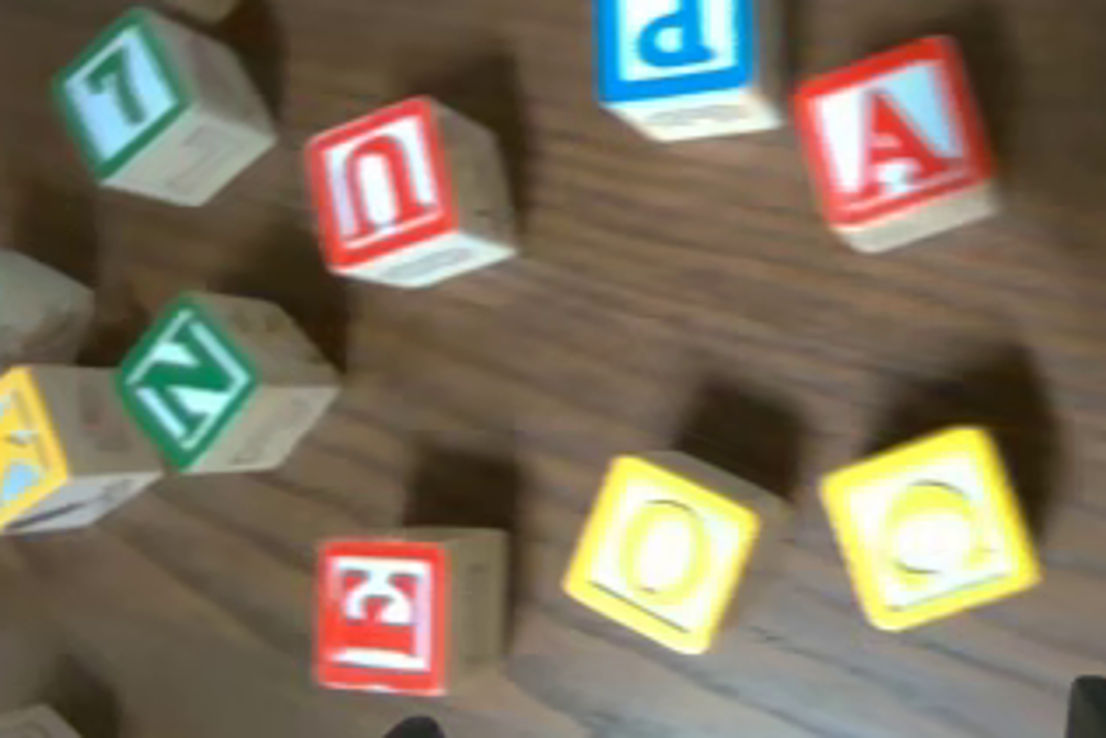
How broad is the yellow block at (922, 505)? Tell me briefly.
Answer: 1.2 in
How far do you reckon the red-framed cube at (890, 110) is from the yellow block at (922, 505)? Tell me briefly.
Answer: About 2.8 in apart.
